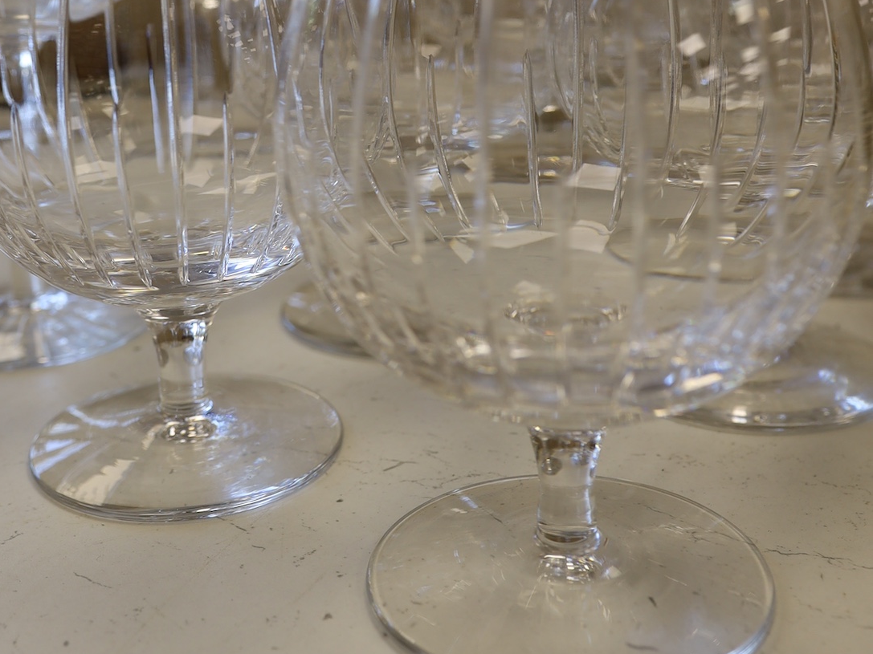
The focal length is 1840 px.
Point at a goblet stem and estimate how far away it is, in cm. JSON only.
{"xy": [567, 501], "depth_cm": 31.9}
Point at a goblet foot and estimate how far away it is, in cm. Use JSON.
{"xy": [572, 604], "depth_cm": 30.6}
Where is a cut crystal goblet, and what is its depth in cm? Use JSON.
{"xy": [136, 149], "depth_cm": 35.2}
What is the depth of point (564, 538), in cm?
32.0
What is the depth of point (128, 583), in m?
0.322
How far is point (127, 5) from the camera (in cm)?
35.4
